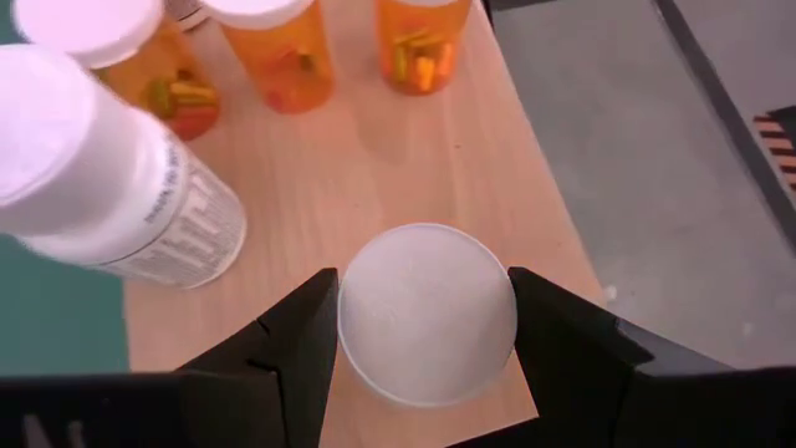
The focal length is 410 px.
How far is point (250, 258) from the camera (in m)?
0.177
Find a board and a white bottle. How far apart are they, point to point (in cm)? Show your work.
Board: pixel (374, 176), depth ~ 18.8 cm
White bottle: pixel (118, 187), depth ~ 10.2 cm
Offset across the image ~ 6.2 cm
Depth offset = 18.8 - 10.2 = 8.6 cm
Straight-line distance = sqrt(offset across the image**2 + depth offset**2) = sqrt(6.2**2 + 8.6**2) = 10.6 cm
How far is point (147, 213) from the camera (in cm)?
11.3
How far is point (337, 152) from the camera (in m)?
0.192
